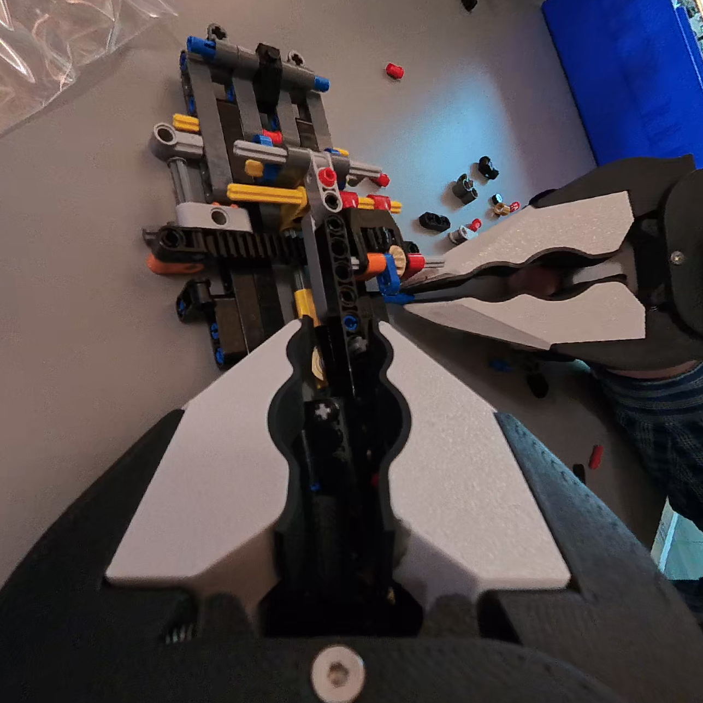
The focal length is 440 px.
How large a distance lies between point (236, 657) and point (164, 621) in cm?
1.3

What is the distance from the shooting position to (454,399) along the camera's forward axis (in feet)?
0.321

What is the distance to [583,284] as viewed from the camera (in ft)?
0.637

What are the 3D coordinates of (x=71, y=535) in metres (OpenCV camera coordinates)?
(-0.044, 0.029, 0.066)

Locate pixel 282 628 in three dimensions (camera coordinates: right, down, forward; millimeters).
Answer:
(-18, 74, 114)

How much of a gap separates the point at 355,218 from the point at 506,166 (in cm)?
23.9

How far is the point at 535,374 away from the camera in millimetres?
275

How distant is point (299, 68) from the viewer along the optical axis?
0.555 ft

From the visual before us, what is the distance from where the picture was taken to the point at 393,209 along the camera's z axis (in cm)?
17.6

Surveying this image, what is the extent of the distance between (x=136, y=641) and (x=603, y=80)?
0.631m

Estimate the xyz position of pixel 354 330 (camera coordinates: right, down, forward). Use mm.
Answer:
(1, -6, 137)

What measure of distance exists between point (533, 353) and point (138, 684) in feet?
0.894

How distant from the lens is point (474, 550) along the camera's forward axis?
6.6cm

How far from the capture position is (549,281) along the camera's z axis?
0.217 meters

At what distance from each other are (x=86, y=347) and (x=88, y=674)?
0.087 meters

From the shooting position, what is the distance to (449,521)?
0.230 ft

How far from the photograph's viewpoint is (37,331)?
11.0 cm
